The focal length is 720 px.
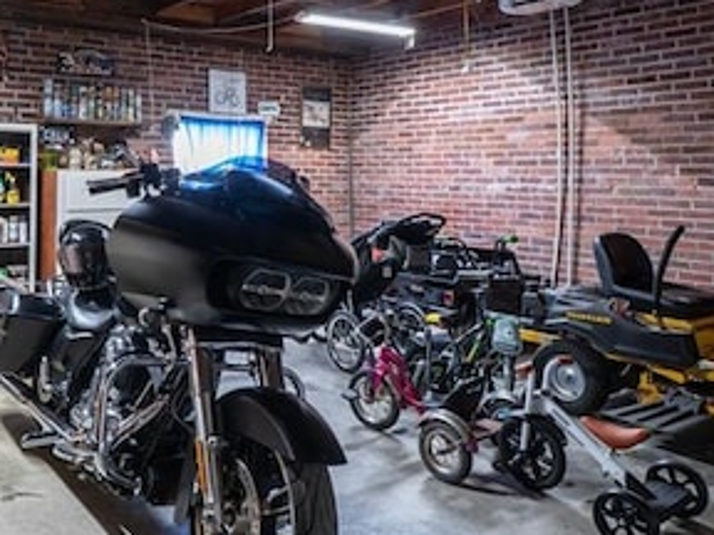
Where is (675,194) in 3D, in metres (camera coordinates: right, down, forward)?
(2.13, -0.55, 5.46)

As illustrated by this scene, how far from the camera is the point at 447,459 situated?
3438mm

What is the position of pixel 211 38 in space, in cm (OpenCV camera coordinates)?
(-137, -216, 645)

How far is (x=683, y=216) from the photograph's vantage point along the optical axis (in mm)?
5458

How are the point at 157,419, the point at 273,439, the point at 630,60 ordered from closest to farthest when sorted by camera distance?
the point at 273,439
the point at 157,419
the point at 630,60

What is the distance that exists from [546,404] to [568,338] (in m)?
0.94

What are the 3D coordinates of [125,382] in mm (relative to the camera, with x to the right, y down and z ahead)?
(-867, 424, 2614)

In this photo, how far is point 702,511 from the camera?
3.29 meters

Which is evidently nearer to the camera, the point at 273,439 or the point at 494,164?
the point at 273,439

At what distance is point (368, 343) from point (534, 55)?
2.97 m

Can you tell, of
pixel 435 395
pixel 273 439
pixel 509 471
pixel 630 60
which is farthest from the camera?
pixel 630 60

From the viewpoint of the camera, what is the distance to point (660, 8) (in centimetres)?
540

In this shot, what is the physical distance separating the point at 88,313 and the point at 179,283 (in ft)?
4.14

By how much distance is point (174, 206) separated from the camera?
1.98 m

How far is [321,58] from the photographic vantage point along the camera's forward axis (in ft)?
24.1

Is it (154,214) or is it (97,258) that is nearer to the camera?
(154,214)

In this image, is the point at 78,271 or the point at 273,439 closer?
the point at 273,439

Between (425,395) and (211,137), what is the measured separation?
3471 millimetres

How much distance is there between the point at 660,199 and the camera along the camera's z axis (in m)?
5.53

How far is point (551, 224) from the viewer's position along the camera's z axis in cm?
613

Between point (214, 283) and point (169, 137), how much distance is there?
4.75 metres

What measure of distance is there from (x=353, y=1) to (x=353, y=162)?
2.02 metres

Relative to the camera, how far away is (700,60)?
5.26 metres
